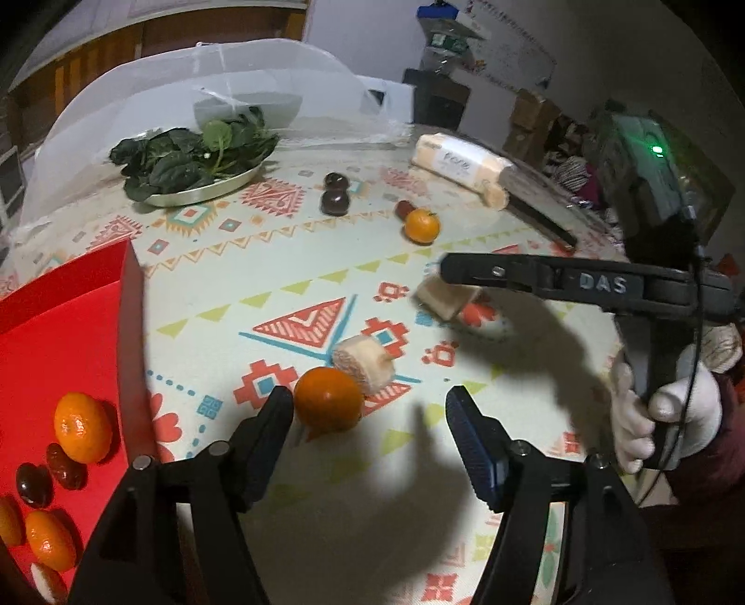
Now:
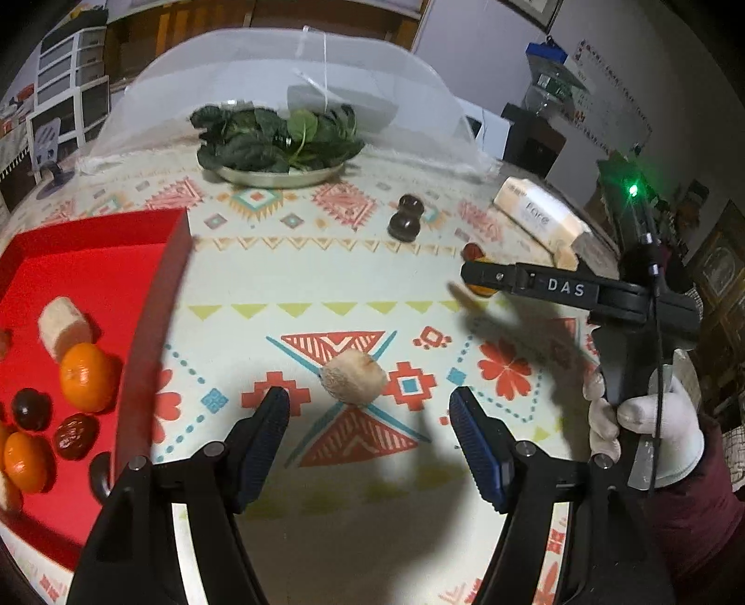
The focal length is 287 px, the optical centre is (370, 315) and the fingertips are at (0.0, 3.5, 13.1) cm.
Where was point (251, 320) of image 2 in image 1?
[220, 322]
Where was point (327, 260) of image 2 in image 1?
[273, 250]
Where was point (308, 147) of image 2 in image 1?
[227, 155]
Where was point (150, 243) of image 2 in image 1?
[105, 283]
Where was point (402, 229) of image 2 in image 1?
[333, 205]
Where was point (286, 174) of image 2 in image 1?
[212, 185]
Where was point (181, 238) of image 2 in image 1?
[133, 270]
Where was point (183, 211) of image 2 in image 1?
[128, 242]
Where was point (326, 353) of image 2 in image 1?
[299, 331]
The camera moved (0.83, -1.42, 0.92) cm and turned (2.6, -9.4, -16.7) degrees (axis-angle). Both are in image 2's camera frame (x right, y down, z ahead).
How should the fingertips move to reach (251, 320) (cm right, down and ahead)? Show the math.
Same point in image 1: (220, 322)
Lens distortion: too large to triangulate
Depth by eye ~ 17.0 cm
Right of the camera ~ -7.5 cm
Down from the camera ~ 0.3 cm
Offset = (right, down, depth) - fingertips = (-7.5, 0.3, 17.0) - (0.0, 3.5, 13.1) = (-7.5, -3.2, 3.9) cm
If I closed now, would that point be between the fingertips? no
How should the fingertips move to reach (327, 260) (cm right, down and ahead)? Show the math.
Same point in image 1: (273, 250)
Lens distortion: too large to triangulate
Depth by eye ~ 22.1 cm
Right of the camera = (x - centre x) * depth / focal length = (327 - 370) * 22.1 / 287 = -3.3 cm
Down from the camera = (y - centre y) * depth / focal length = (260 - 315) * 22.1 / 287 = -4.2 cm
Offset = (right, down, depth) - fingertips = (-3.3, -4.2, 22.1) - (0.0, 3.5, 13.1) = (-3.3, -7.7, 9.0) cm
If I closed now, would that point be between the fingertips? no
